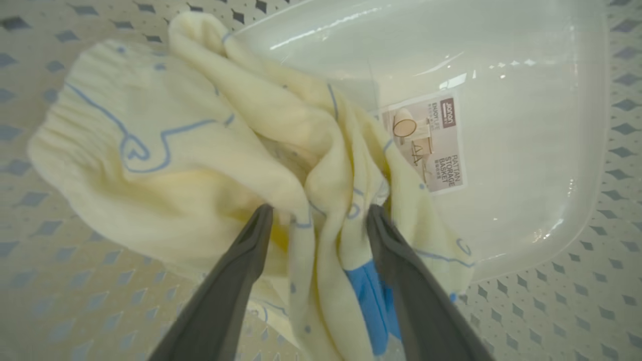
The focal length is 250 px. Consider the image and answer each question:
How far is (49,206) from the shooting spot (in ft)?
0.365

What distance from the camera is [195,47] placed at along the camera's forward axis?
0.357ft

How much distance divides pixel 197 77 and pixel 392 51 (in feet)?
0.352

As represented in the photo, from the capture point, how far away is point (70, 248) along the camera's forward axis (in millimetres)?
118

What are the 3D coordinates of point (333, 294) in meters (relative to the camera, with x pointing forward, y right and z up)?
(0.100, 0.006, -0.049)

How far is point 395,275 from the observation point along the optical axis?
0.076m

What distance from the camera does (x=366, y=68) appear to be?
0.484 ft

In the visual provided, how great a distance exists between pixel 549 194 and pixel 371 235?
130mm

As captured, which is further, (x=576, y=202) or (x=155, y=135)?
(x=576, y=202)

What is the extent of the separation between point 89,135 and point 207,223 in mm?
64

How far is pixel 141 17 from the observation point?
10.3cm

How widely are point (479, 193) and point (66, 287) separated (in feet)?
0.793

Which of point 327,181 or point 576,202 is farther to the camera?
point 576,202

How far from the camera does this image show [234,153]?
0.097m

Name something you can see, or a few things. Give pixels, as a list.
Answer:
- label sticker (426, 142)
- blue cuff (370, 296)

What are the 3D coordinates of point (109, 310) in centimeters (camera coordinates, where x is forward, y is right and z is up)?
(12.7, -11.5, -7.3)

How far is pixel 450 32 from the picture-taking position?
0.440 feet
